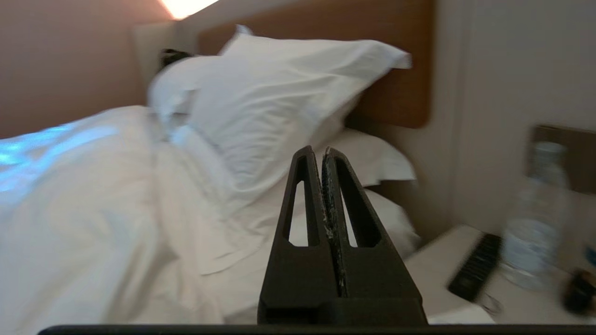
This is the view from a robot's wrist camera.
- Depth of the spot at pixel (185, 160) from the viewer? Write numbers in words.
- nine hundred sixty millimetres
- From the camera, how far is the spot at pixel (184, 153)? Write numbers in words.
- nine hundred ninety-nine millimetres
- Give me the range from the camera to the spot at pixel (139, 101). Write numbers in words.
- two thousand four hundred sixty-seven millimetres
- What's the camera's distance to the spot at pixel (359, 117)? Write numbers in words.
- seven hundred eighty-seven millimetres
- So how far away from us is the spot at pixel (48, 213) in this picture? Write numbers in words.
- four hundred ninety millimetres
